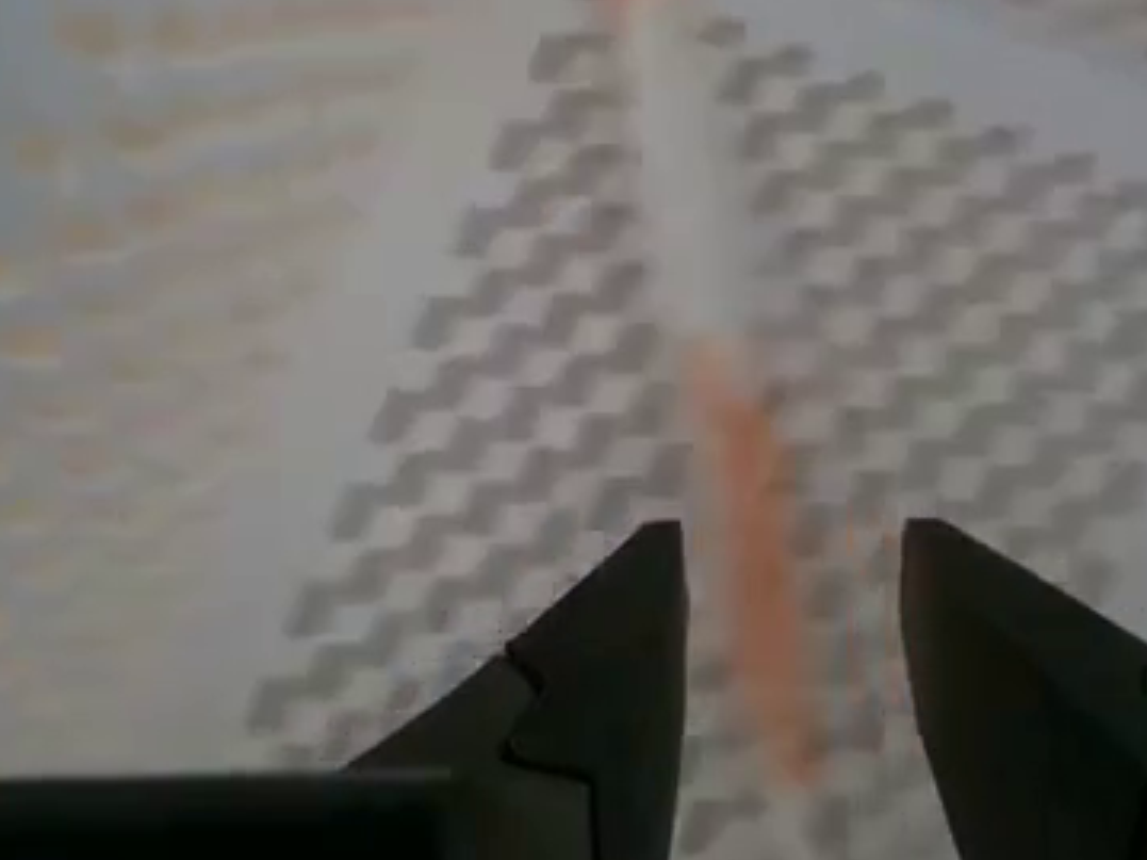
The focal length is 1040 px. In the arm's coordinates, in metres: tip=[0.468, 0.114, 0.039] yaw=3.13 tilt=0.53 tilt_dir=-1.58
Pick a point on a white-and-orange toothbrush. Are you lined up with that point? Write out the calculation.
White-and-orange toothbrush: pixel (730, 449)
Where the gripper would land: (764, 557)
Error right in the image ≈ -0.004 m
Error up in the image ≈ 0.015 m
Image right, in the arm's axes = (cos(yaw), sin(yaw)) = (cos(3.13), sin(3.13)) = (-1.000, 0.012)
Image up, in the arm's axes = (-sin(yaw), cos(yaw)) = (-0.012, -1.000)
Move = error right * image right + error up * image up = -0.004 * (-1.000, 0.012) + 0.015 * (-0.012, -1.000) = (0.004, -0.015) m
New position = tip + move = (0.468, 0.114) + (0.004, -0.015) = (0.472, 0.099) m
Length of the move = sqrt(0.004^2 + (-0.015)^2) = 0.016 m
Lined up (within 0.02 m)? 0.016 < 0.02, so yes
